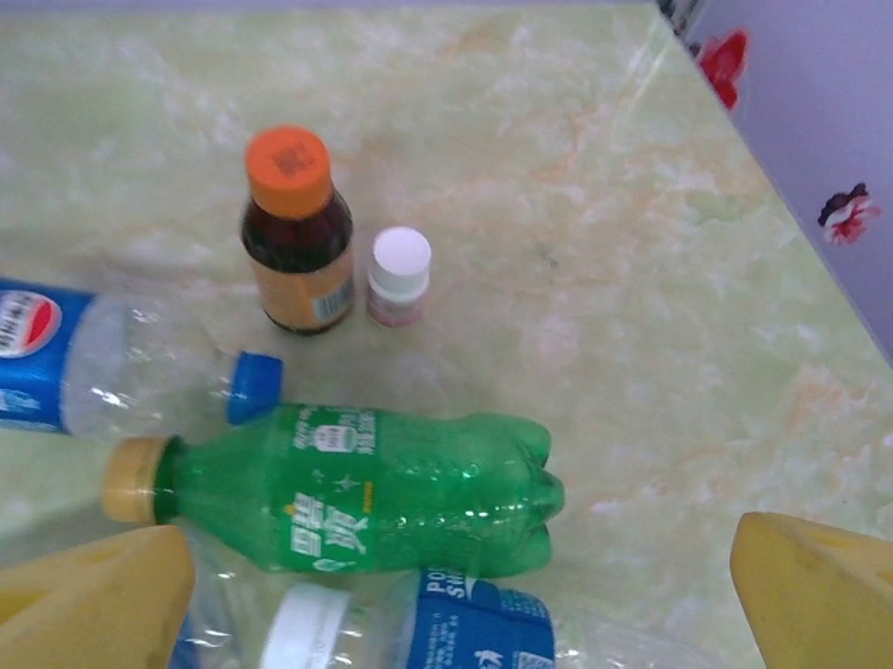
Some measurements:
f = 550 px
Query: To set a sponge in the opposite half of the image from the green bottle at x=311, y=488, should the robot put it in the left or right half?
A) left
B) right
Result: B
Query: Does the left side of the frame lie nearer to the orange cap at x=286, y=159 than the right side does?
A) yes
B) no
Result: A
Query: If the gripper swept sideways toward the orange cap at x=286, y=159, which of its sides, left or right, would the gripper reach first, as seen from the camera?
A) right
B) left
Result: A
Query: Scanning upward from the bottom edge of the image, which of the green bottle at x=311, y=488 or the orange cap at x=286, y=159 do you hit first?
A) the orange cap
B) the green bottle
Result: B
